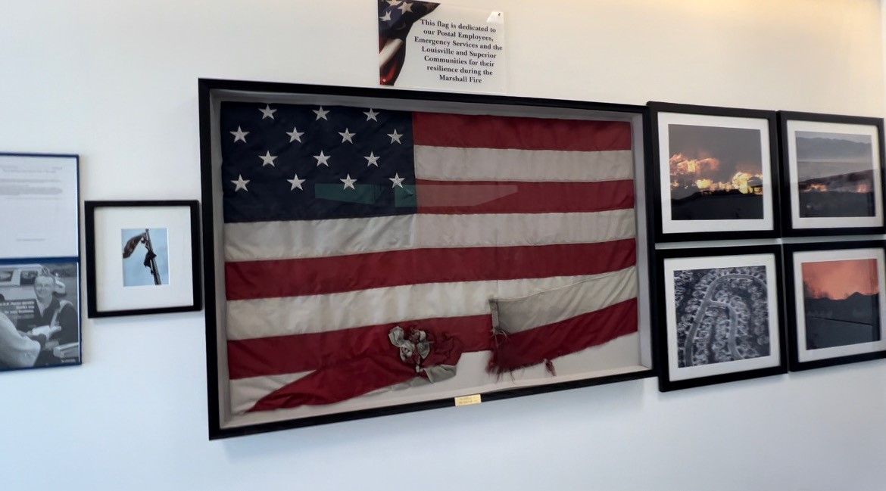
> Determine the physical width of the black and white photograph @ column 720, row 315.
The breadth of the black and white photograph @ column 720, row 315 is about 0.34 metres.
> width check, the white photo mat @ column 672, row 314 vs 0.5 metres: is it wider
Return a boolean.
False
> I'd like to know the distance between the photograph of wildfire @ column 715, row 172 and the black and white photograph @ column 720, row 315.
The distance of the photograph of wildfire @ column 715, row 172 from the black and white photograph @ column 720, row 315 is about 0.35 metres.
